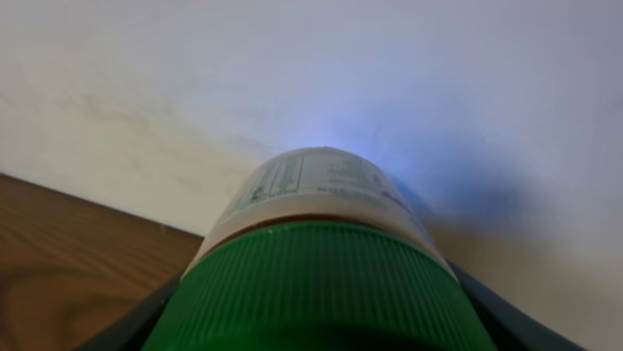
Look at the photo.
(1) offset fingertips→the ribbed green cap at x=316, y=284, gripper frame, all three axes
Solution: Right by 0.1 inches / up by 1.2 inches / back by 1.1 inches.
